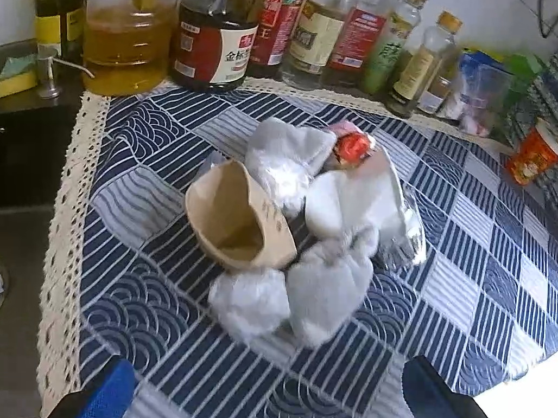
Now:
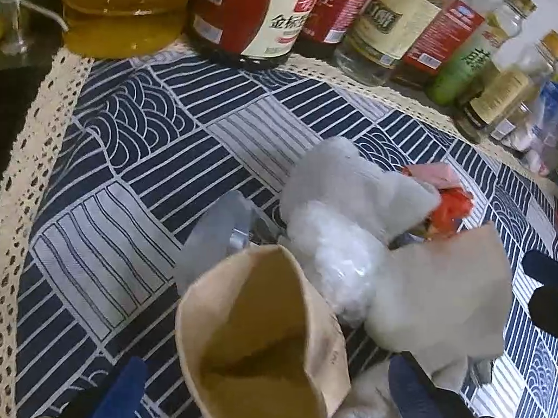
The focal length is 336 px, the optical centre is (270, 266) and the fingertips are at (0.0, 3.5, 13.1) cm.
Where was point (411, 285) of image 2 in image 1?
[331, 194]
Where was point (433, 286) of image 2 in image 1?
[347, 194]
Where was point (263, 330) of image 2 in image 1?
[233, 212]
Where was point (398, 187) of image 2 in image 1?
[308, 132]
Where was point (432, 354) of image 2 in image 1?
[350, 229]
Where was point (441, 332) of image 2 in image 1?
[355, 217]
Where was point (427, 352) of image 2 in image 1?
[347, 229]
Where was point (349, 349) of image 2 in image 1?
[296, 235]
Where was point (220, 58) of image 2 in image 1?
[196, 87]
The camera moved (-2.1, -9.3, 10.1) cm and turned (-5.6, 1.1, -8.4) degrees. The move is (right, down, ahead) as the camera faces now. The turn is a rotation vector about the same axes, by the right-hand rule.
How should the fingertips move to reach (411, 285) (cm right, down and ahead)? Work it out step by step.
In image 1: (331, 194)
Lens distortion: small
Corrected for the turn = (331, 194) rotated by (5.6, -1.1, 8.4) degrees = (338, 169)
Shift in y = 169 − 285 = -116 px
Pixels from centre = 169 − 266 = -97 px
Depth = (focal length × move down − pixels from centre × move ahead) / shift = (336 × (-9.3) − (-97) × 10.1) / (-116) = (-3124.8 − (-979.7)) / (-116) = -2145.1 / (-116) = 18.5 cm
Right of the camera ≈ 8.2 cm
Down from the camera ≈ 1.1 cm
From the fingertips = (right, down, depth) − fingertips = (8.2, 1.1, 18.5) − (0.0, 3.5, 13.1) = (8.2, -2.4, 5.4) cm
Would closing now pinch that exact spot? no
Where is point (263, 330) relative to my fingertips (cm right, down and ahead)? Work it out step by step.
In image 1: (233, 212)
Lens distortion: small
Corrected for the turn = (233, 212) rotated by (5.6, -1.1, 8.4) degrees = (237, 172)
Shift in y = 172 − 330 = -158 px
Pixels from centre = 172 − 266 = -94 px
Depth = (focal length × move down − pixels from centre × move ahead) / shift = (336 × (-9.3) − (-94) × 10.1) / (-158) = (-3124.8 − (-949.4)) / (-158) = -2175.4 / (-158) = 13.8 cm
Right of the camera = (x − centre x) × depth / focal length = (263 − 270) × 13.8 / 336 = -0.3 cm
Down from the camera = (y − centre y) × depth / focal length = (330 − 266) × 13.8 / 336 = 2.6 cm
From the fingertips = (right, down, depth) − fingertips = (-0.3, 2.6, 13.8) − (0.0, 3.5, 13.1) = (-0.3, -0.9, 0.7) cm
Would closing now pinch that exact spot? maybe
